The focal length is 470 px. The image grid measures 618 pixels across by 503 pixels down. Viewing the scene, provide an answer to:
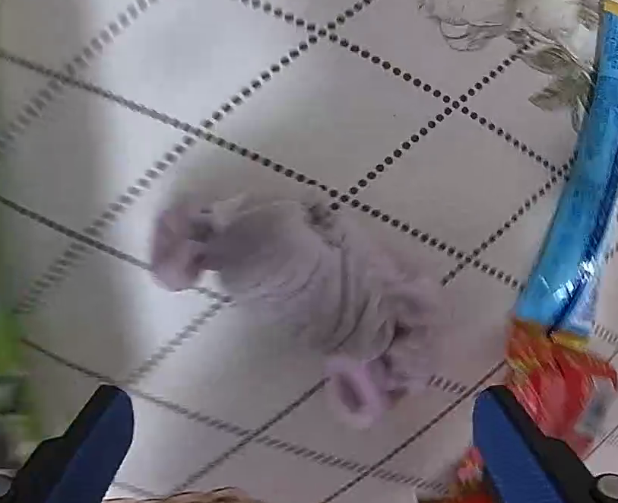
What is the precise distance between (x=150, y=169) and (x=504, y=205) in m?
0.140

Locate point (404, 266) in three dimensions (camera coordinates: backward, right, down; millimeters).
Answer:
(-181, 38, 6)

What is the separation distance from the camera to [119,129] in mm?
156

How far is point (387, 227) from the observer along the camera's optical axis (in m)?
0.177

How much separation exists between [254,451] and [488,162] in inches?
6.16

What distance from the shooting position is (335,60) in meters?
0.162

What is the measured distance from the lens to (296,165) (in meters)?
0.168

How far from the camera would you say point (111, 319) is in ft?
0.557

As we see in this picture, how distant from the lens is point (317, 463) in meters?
0.194

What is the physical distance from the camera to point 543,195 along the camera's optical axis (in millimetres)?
183

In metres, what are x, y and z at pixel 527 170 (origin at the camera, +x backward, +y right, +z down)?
(-0.180, 0.092, -0.034)

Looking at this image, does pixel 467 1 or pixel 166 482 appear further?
pixel 166 482

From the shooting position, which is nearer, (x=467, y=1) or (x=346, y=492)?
(x=467, y=1)

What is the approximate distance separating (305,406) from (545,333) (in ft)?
0.357

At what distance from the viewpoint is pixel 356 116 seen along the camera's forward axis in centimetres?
16.7

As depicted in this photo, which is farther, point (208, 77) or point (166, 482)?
point (166, 482)
